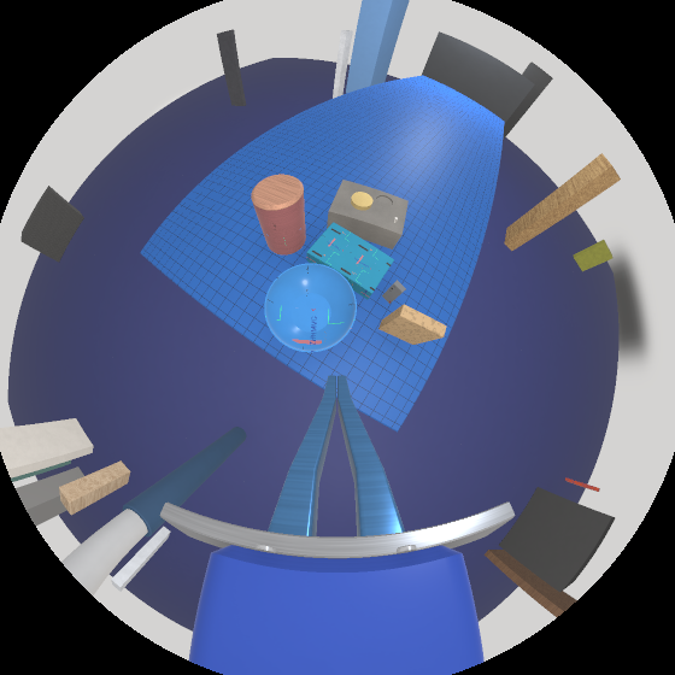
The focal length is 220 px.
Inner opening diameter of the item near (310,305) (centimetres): 12.0
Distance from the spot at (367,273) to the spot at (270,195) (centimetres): 17.2
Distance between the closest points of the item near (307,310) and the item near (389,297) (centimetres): 5.3
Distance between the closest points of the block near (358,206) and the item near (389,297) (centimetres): 8.4
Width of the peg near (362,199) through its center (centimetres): 3.4
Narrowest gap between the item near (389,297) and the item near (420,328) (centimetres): 3.0
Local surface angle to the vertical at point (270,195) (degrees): 90
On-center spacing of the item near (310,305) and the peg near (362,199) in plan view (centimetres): 19.1
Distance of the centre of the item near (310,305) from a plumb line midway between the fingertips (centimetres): 9.0
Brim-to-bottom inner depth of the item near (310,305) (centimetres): 3.7
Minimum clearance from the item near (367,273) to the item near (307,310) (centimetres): 0.7
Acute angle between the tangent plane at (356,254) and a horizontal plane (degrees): 0
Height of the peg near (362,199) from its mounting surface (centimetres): 0.9
